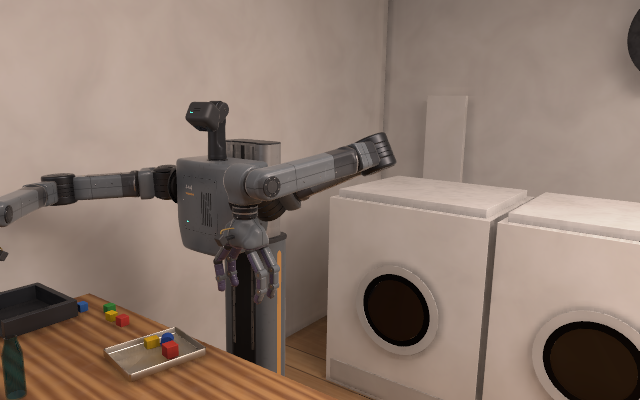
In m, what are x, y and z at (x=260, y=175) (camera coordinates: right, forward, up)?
(-0.130, 1.113, 0.053)

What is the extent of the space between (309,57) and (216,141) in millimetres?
1644

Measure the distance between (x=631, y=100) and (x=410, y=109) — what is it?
4.618 ft

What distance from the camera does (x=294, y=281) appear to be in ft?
10.756

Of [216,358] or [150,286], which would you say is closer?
[216,358]

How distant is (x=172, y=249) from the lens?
8.050ft

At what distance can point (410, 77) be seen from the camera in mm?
3753

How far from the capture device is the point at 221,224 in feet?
5.250

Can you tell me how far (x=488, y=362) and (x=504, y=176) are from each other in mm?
1586

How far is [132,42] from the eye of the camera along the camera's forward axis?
7.035ft

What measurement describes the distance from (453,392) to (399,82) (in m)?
2.288

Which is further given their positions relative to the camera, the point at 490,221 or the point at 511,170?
the point at 511,170

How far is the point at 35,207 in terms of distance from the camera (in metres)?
1.509

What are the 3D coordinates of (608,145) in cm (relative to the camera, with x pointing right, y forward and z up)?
(173.0, 306.4, 32.7)

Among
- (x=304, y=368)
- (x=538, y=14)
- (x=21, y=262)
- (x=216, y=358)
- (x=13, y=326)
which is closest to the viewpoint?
(x=216, y=358)

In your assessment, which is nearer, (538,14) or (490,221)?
(490,221)

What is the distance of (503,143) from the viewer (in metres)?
3.427

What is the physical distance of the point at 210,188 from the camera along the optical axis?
1.595 meters

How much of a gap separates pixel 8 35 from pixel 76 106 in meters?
0.329

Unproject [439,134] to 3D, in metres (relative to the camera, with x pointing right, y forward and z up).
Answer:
(0.837, 3.579, 0.459)

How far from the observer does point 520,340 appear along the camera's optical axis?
213.2 centimetres

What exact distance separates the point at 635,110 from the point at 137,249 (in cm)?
282.7

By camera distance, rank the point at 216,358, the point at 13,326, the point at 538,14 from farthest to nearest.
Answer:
1. the point at 538,14
2. the point at 13,326
3. the point at 216,358
